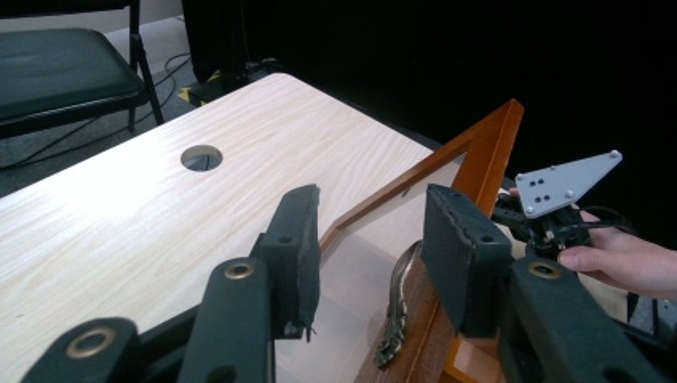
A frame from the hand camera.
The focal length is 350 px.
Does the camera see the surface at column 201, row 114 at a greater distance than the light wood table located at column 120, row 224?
yes
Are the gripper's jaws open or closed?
The gripper's jaws are open, with a gap between them.
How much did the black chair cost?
The photo doesn't show the chair's price, so I can't tell.
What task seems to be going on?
The gripper seems to be reaching for the ornate metal handle on a brown wooden object.
